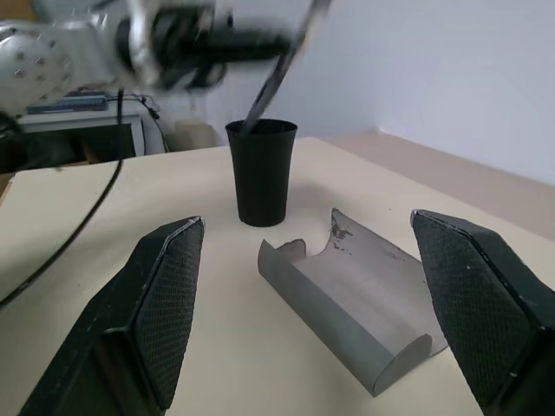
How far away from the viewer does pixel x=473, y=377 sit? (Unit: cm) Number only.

7.0

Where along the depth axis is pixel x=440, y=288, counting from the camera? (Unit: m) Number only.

0.084

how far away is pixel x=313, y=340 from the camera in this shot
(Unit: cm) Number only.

25.8

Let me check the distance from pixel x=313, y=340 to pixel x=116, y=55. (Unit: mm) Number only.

261

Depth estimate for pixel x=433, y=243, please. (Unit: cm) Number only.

8.8

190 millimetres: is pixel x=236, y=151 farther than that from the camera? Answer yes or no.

yes

